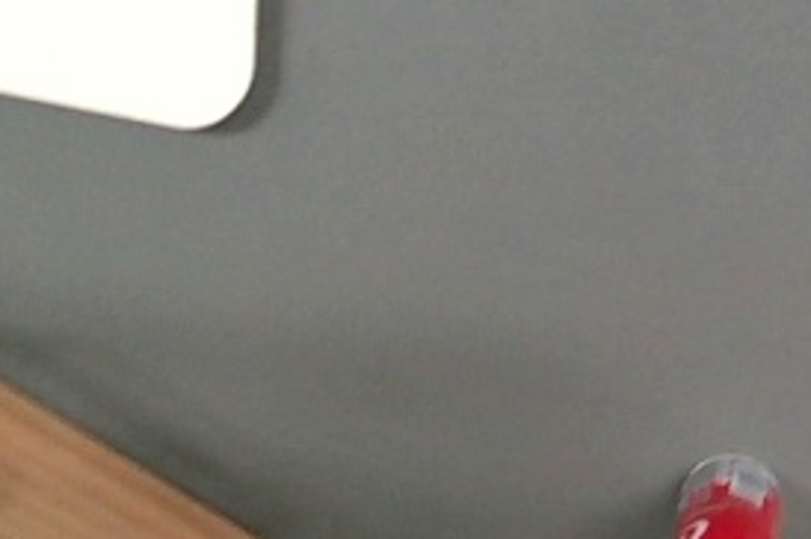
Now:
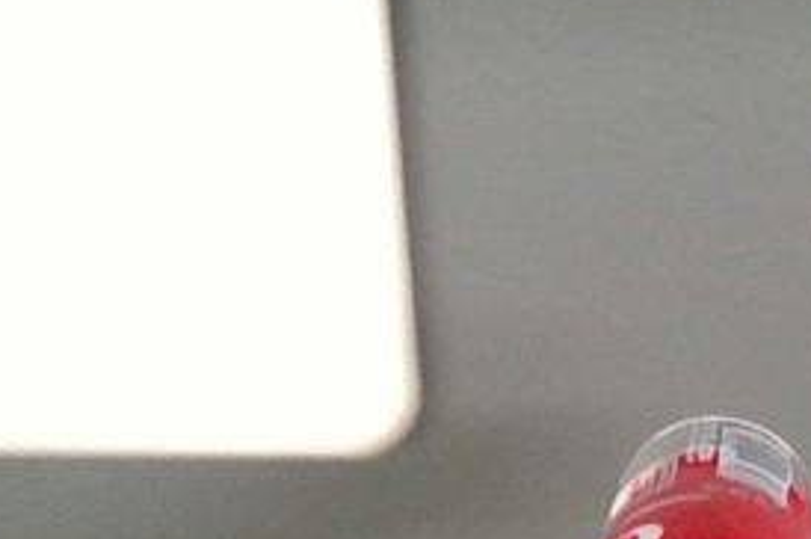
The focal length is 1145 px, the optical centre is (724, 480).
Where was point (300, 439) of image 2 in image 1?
[142, 110]
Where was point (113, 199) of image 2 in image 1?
out of view
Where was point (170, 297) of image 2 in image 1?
out of view
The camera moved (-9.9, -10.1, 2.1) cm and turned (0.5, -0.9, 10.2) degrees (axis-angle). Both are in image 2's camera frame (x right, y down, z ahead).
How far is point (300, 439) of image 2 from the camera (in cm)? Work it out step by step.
Match in image 1: (142, 110)
Lens distortion: small
Corrected for the turn = (142, 110) rotated by (-0.5, 0.9, -10.2) degrees = (111, 230)
Shift in y = 230 - 439 = -209 px
Pixels from centre = 230 - 480 = -250 px
Depth = (focal length * move down - pixels from centre * move ahead) / shift = (1145 * (-10.1) - (-250) * 2.1) / (-209) = (-11564.5 - (-525)) / (-209) = -11039.5 / (-209) = 52.8 cm
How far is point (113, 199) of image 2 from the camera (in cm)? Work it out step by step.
Match in image 1: out of view, so can't triangulate
Depth by eye: about 48.4 cm
